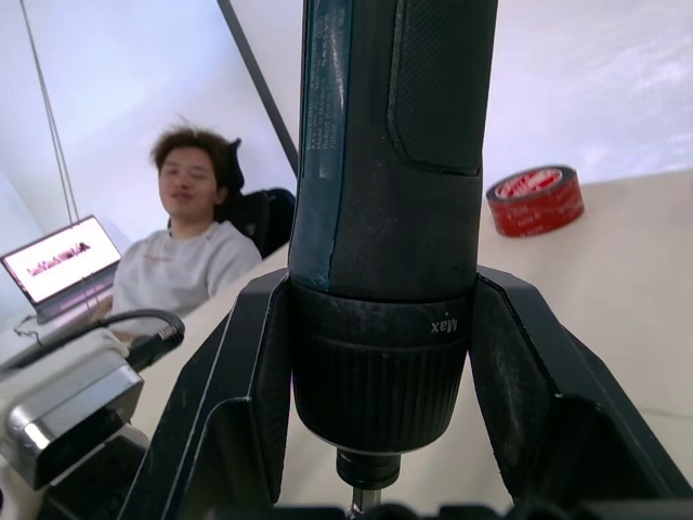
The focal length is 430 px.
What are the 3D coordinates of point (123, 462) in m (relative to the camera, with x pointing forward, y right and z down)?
(0.156, -0.083, 0.077)

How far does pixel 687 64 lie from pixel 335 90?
74.3cm

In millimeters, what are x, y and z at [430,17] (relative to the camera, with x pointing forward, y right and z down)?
(72, 14, -41)

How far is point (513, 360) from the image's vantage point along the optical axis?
0.07m

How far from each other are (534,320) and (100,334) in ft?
0.48

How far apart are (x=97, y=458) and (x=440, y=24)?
176 mm

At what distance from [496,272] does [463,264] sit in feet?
0.04

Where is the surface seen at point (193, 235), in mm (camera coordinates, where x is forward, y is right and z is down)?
(1082, -391, -53)

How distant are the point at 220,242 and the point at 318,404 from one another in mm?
1022

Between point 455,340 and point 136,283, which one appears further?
point 136,283

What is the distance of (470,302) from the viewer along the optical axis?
85mm

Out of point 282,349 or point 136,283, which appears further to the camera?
point 136,283

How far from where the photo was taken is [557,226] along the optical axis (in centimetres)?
48.3

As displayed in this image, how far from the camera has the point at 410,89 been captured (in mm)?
73

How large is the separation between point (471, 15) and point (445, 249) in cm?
4.2

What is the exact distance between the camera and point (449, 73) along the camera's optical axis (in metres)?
0.07

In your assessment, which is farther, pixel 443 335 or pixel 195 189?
pixel 195 189

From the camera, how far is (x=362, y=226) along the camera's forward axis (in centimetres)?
7.7

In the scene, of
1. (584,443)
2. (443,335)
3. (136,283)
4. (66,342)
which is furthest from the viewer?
(136,283)

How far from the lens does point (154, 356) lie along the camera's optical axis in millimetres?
176

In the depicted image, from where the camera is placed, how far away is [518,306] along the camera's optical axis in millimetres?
73

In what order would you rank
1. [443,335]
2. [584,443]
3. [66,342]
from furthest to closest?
[66,342], [443,335], [584,443]

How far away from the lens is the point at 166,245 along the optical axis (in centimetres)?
107.5
